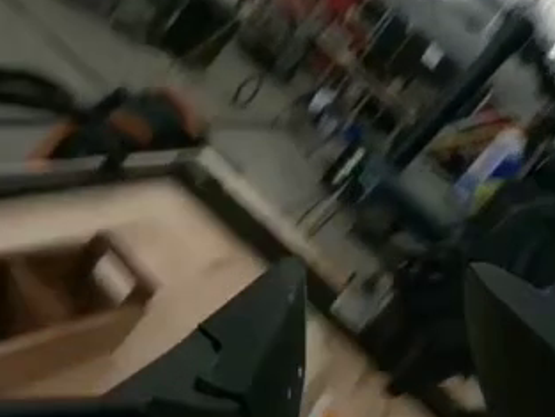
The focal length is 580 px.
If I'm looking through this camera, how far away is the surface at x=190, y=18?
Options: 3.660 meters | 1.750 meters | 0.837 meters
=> 3.660 meters
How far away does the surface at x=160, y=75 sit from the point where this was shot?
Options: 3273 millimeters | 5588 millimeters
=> 3273 millimeters
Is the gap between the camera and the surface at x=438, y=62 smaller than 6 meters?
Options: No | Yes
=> Yes
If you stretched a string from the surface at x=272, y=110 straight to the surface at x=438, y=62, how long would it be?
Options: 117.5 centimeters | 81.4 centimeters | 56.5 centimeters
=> 117.5 centimeters
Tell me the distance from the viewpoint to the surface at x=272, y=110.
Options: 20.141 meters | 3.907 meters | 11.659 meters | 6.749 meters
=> 3.907 meters
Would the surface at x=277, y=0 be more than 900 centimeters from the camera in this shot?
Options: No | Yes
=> No
